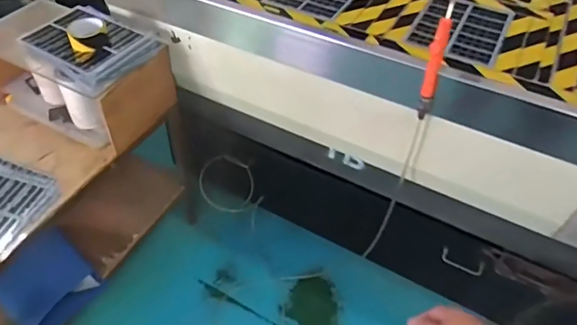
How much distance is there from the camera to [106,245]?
4.388ft

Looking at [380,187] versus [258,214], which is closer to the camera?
[380,187]

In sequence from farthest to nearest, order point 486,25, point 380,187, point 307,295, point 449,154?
point 307,295, point 380,187, point 486,25, point 449,154

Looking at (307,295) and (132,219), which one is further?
(307,295)

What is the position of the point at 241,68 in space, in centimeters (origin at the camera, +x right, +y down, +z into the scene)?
(-11.9, -23.8, 110.9)

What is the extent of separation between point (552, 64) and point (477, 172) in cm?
29.2

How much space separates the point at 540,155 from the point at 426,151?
0.208 m

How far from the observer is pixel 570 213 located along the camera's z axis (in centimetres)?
90.5

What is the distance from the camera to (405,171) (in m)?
1.040

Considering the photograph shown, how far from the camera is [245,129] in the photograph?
4.626ft

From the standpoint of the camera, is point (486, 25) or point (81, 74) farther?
point (486, 25)

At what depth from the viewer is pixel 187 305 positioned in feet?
4.853

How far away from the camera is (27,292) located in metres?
1.247

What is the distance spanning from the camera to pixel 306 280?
156.9cm

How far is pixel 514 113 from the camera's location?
2.850ft

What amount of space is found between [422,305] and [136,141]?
1.051m

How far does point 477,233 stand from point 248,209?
75.0 centimetres

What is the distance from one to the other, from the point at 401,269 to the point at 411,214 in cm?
24.8

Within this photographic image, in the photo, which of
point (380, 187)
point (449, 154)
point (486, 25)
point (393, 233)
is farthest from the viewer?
point (393, 233)

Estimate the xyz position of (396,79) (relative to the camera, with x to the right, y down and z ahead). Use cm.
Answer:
(20.9, -16.4, 89.0)

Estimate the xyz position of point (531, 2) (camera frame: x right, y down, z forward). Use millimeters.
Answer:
(629, -419, 1194)

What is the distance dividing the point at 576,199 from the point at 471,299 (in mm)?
609

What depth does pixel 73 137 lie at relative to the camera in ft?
3.713
